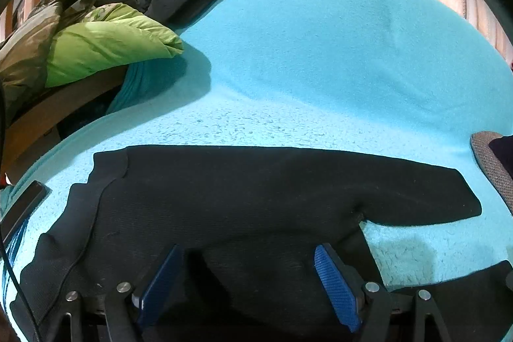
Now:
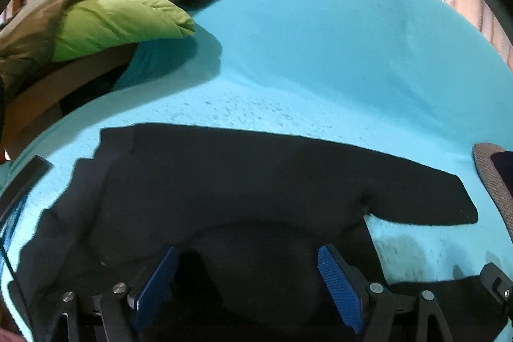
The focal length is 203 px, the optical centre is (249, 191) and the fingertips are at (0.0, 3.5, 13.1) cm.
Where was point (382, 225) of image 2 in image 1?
[380, 230]
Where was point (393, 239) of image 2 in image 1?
[392, 244]
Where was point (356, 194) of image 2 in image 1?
[350, 202]
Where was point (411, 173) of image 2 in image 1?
[407, 173]
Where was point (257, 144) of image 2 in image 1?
[247, 158]
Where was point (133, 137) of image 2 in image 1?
[126, 160]
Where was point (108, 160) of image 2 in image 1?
[102, 184]
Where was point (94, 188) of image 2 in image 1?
[90, 211]
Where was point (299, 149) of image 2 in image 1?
[290, 160]
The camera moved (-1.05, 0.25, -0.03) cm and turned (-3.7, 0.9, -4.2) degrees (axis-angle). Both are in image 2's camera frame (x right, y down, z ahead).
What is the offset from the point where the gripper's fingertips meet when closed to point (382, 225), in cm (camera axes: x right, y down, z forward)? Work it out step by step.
Match in image 1: (380, 230)
Lens distortion: too large to triangulate
Estimated depth ~ 16.5 cm
Right of the camera ~ 13.0 cm
Down from the camera ~ 3.2 cm
From the fingertips = (right, down, depth) - fingertips = (13.0, 3.2, 16.5) - (0.0, 3.5, 13.1) = (13.0, -0.3, 3.4) cm
Between the fingers? no
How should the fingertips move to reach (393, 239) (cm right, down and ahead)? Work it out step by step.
Match in image 1: (392, 244)
Lens distortion: too large to triangulate
Estimated depth ~ 15.3 cm
Right of the camera ~ 13.6 cm
Down from the camera ~ 4.5 cm
From the fingertips = (right, down, depth) - fingertips = (13.6, 4.5, 15.3) - (0.0, 3.5, 13.1) = (13.6, 1.0, 2.2) cm
Between the fingers? no
